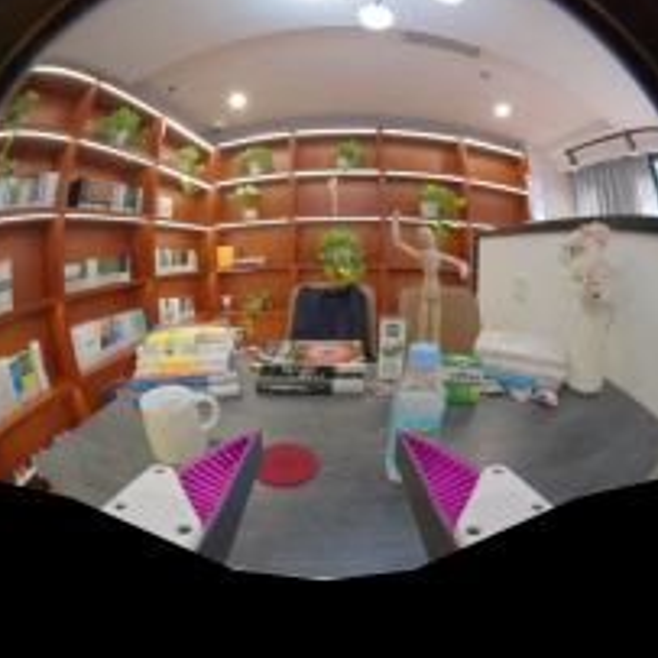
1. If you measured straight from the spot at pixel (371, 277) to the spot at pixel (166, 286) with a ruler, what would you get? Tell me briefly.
Roughly 1.80 m in a straight line.
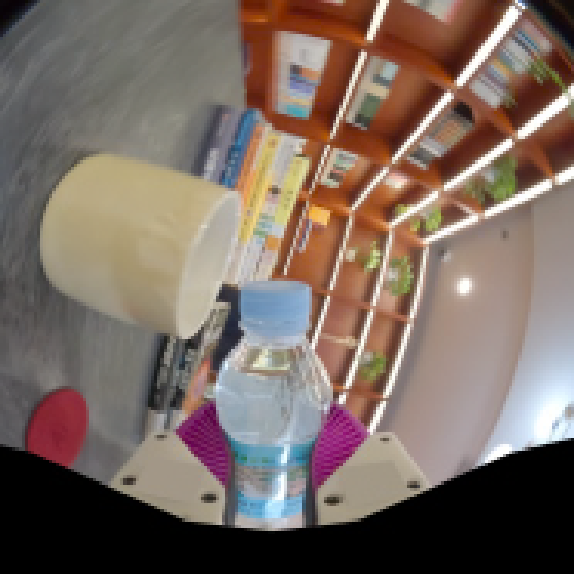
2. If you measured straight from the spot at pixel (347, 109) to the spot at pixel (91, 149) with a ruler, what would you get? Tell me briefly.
Roughly 1.51 m in a straight line.
